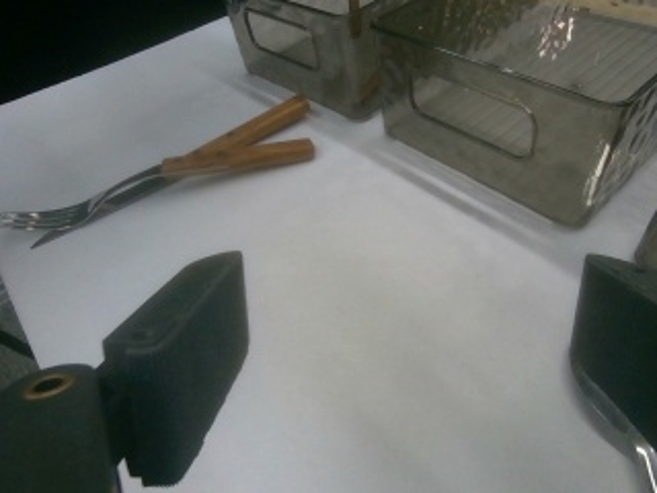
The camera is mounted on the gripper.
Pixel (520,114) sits 217 millimeters from the camera.
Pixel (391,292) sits 224 millimeters from the camera.
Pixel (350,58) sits 294 millimeters from the camera.
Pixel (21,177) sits 350 millimeters from the camera.
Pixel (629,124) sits 187 millimeters from the camera.
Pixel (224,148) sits 305 millimeters from the camera.
